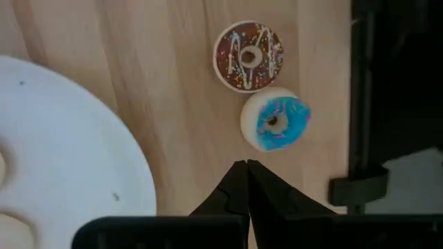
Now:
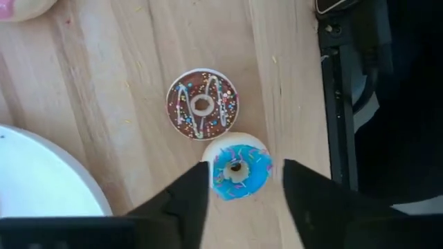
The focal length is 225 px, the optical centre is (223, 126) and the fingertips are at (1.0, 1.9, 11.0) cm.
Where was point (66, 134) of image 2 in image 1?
[98, 83]
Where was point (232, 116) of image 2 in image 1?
[279, 68]
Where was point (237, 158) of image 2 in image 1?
[280, 110]
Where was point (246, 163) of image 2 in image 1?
[286, 115]
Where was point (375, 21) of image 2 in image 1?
out of view
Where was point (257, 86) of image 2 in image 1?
[295, 42]
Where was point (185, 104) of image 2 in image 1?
[236, 53]
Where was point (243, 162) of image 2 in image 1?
[282, 115]
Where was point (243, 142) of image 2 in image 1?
[285, 94]
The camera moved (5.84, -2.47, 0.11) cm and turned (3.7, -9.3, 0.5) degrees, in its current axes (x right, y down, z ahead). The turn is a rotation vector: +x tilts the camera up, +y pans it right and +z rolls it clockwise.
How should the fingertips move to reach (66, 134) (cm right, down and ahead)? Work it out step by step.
Match in image 1: (98, 83)
Lens distortion: small
Corrected for the turn = (98, 83) rotated by (-3.7, 9.3, -0.5) degrees = (143, 101)
Disparity in x = 143 - 66 = 77 px
Pixels from centre = 143 - 223 = -80 px
Depth = (focal length · move right - pixels from centre · move ahead) / disparity = (225 · 5.84 - (-80) · 0.11) / 77 = (1314 - (-8.8)) / 77 = 1322.8 / 77 = 17.2 cm
Right of the camera = (x - centre x) · depth / focal length = (66 - 223) · 17.2 / 225 = -12.0 cm
Down from the camera = (y - centre y) · depth / focal length = (134 - 126) · 17.2 / 225 = 0.6 cm
Offset = (right, down, depth) - fingertips = (-12.0, 0.6, 17.2) - (1.0, 1.9, 11.0) = (-13.0, -1.3, 6.2) cm
Would closing now pinch that exact spot? no
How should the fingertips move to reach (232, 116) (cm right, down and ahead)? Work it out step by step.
Match in image 1: (279, 68)
Lens distortion: small
Corrected for the turn = (279, 68) rotated by (-3.7, 9.3, -0.5) degrees = (318, 80)
Disparity in x = 318 - 232 = 86 px
Pixels from centre = 318 - 223 = 95 px
Depth = (focal length · move right - pixels from centre · move ahead) / disparity = (225 · 5.84 - 95 · 0.11) / 86 = (1314 - 10.45) / 86 = 1303.55 / 86 = 15.2 cm
Right of the camera = (x - centre x) · depth / focal length = (232 - 223) · 15.2 / 225 = 0.6 cm
Down from the camera = (y - centre y) · depth / focal length = (116 - 126) · 15.2 / 225 = -0.7 cm
Offset = (right, down, depth) - fingertips = (0.6, -0.7, 15.2) - (1.0, 1.9, 11.0) = (-0.4, -2.6, 4.2) cm
Would closing now pinch that exact spot? no
